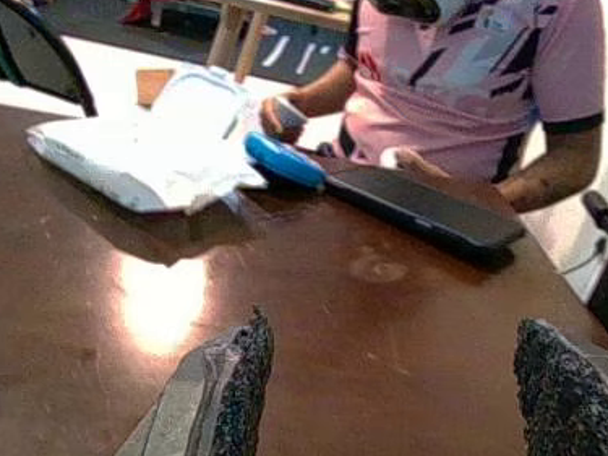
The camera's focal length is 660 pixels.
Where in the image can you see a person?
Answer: (479, 31)
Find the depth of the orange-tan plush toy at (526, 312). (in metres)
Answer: not visible
